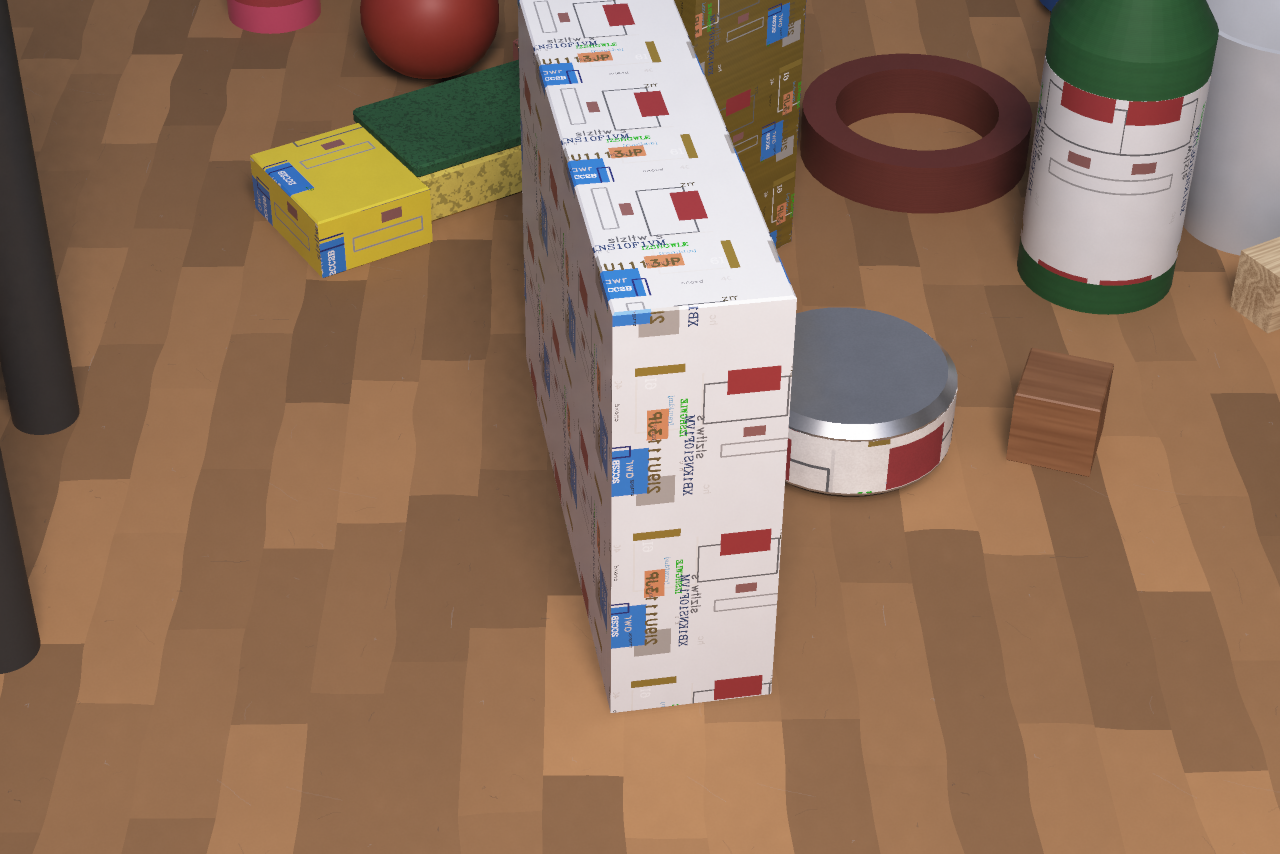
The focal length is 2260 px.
Operator: How far away does the surface at (1096, 35) sit from the point where this was shot? [centimeters]
Robot: 89.3 cm or so.
Operator: Kindly provide the distance between the can at (866, 403) and the cube at (1059, 411). [centimeters]
Robot: They're about 7.5 cm apart.
Operator: Please tell me the depth of the box at (654, 350) as seen from the camera. [centimeters]
Robot: Approximately 67.8 cm.
Operator: Give an estimate of the distance between the surface at (552, 459) and the box at (654, 350). [centimeters]
Robot: ~19.9 cm
Operator: Guess how far the can at (866, 403) is from the lens. [centimeters]
Robot: It's roughly 85.2 cm from the lens.
Operator: Please report the distance between the lens and the cube at (1059, 411). [centimeters]
Robot: Around 86.0 cm.
